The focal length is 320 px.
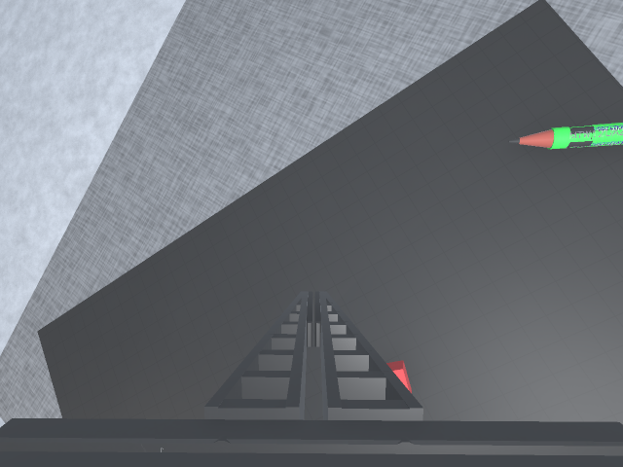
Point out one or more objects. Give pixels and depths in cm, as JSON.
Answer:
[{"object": "marker", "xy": [575, 136], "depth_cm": 21.2}]

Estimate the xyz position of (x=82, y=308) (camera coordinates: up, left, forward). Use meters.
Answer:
(-0.080, 0.243, 0.339)

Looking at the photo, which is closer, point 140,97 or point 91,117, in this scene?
point 140,97

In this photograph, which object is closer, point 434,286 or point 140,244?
point 434,286

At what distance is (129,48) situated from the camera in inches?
49.50

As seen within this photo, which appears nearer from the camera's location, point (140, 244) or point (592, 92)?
point (592, 92)

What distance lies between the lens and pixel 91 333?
1.089ft

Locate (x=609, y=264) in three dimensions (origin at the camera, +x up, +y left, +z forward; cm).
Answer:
(-2.0, -19.8, 21.1)

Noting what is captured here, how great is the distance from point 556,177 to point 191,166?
0.307 metres

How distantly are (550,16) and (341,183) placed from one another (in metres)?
0.195

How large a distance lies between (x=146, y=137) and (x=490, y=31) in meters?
0.330

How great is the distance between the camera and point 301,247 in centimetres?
27.4

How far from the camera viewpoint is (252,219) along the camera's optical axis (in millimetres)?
290

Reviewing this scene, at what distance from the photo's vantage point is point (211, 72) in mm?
320

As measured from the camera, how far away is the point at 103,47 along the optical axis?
4.265 ft

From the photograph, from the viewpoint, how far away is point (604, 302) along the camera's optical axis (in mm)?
210

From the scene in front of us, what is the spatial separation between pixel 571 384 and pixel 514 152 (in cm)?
16.3

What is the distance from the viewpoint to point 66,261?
0.353 metres
